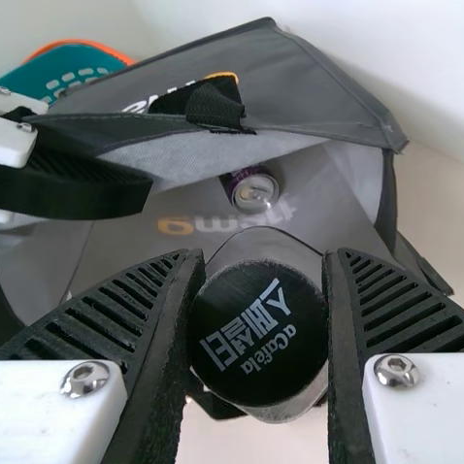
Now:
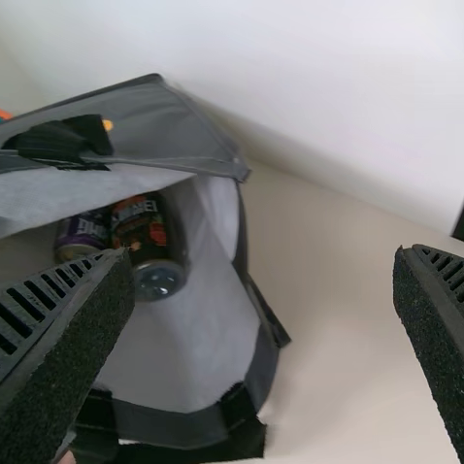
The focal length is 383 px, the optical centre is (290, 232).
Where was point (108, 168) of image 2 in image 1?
[255, 133]
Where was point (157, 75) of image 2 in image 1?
[270, 19]
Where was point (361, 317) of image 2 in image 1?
[462, 291]
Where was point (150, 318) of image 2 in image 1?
hidden
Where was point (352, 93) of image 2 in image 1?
out of view
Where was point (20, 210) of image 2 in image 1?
[173, 169]
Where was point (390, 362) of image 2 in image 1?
out of view
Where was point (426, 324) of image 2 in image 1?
on the gripper
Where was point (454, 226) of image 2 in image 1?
out of view
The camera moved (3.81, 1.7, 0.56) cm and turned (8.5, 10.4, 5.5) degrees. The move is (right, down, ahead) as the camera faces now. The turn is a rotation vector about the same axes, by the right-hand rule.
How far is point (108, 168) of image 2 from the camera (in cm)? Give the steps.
Match in image 1: (255, 133)
Lens distortion: small
Corrected for the turn = (255, 133) rotated by (-8.5, -10.4, -5.5) degrees = (178, 197)
Disparity in x = 178 - 108 = 70 px
Pixels from centre = 178 - 290 = -112 px
Depth = (focal length * move right - pixels from centre * move ahead) / disparity = (383 * 3.81 - (-112) * 0.56) / 70 = (1459.23 - (-62.72)) / 70 = 1521.95 / 70 = 21.7 cm
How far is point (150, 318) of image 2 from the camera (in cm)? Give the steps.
Match in image 1: hidden, so can't triangulate
Estimated depth ≈ 40.5 cm
